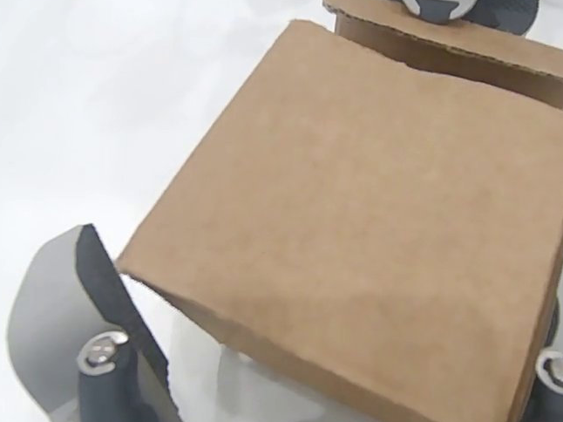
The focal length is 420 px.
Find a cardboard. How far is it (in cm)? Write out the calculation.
Pixel: (369, 222)
Opposite edges: (191, 155), (562, 262)
Size in pixels = √((562 - 191)² + (262 - 155)²) = 386 px
True size ≈ 8.9 cm
Depth = focal length · true size / size in pixels = 420 · 8.9 / 386 = 9.7 cm
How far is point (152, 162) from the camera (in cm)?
18.9
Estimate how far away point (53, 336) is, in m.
0.08
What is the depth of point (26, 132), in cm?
19.7
